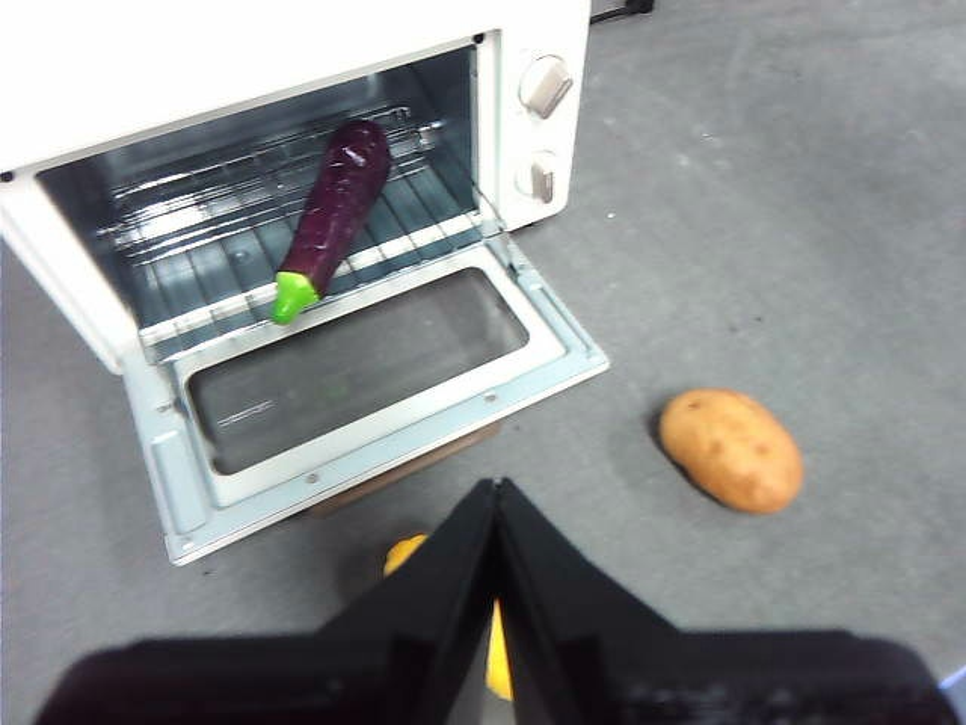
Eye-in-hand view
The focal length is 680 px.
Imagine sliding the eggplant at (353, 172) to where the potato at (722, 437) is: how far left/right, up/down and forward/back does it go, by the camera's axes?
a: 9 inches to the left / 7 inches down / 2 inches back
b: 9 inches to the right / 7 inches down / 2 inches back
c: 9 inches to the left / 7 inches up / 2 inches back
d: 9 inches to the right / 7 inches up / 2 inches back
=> b
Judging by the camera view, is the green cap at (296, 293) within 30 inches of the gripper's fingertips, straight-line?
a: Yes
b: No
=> a
